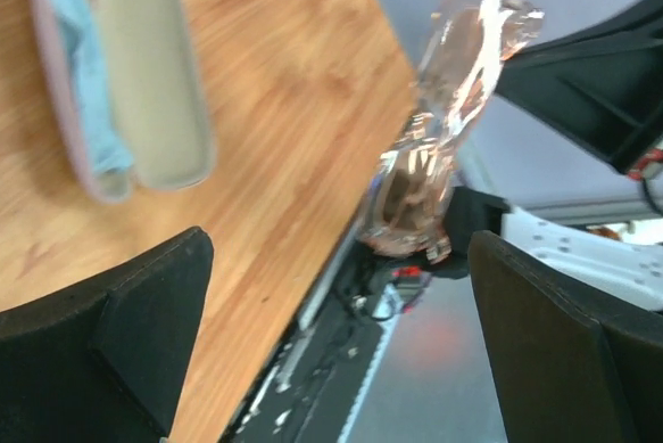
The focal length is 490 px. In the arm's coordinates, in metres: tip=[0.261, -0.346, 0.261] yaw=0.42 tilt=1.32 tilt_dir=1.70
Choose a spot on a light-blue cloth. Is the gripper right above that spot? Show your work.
Light-blue cloth: at (112, 158)
Going straight down, the gripper lands at: (43, 278)
Error right in the image ≈ 0.018 m
Error up in the image ≈ 0.080 m
Image right, in the arm's axes = (cos(yaw), sin(yaw)) = (cos(0.42), sin(0.42)) = (0.913, 0.408)
Image up, in the arm's axes = (-sin(yaw), cos(yaw)) = (-0.408, 0.913)
Move = error right * image right + error up * image up = 0.018 * (0.913, 0.408) + 0.080 * (-0.408, 0.913) = (-0.016, 0.080) m
New position = tip + move = (0.261, -0.346) + (-0.016, 0.080) = (0.245, -0.266) m
Length of the move = sqrt((-0.016)^2 + 0.080^2) = 0.082 m
Lined up (within 0.02 m)? 0.082 >= 0.02, so no
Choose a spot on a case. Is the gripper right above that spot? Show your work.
Case: at (158, 106)
Going straight down, the gripper lands at: (43, 278)
Error right in the image ≈ 0.049 m
Error up in the image ≈ 0.132 m
Image right, in the arm's axes = (cos(yaw), sin(yaw)) = (cos(0.42), sin(0.42)) = (0.913, 0.408)
Image up, in the arm's axes = (-sin(yaw), cos(yaw)) = (-0.408, 0.913)
Move = error right * image right + error up * image up = 0.049 * (0.913, 0.408) + 0.132 * (-0.408, 0.913) = (-0.009, 0.141) m
New position = tip + move = (0.261, -0.346) + (-0.009, 0.141) = (0.252, -0.205) m
Length of the move = sqrt((-0.009)^2 + 0.141^2) = 0.141 m
Lined up (within 0.02 m)? 0.141 >= 0.02, so no
